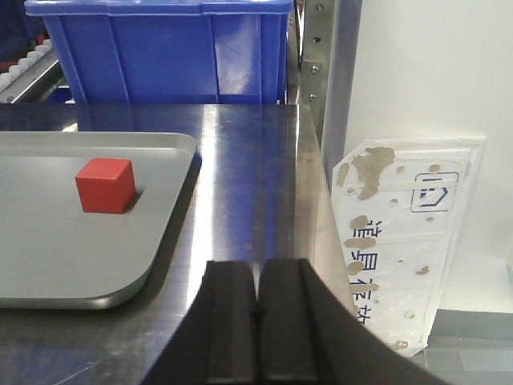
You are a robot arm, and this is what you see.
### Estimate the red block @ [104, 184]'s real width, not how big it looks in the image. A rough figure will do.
I'd say 2 inches.

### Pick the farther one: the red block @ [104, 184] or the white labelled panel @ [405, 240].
It would be the white labelled panel.

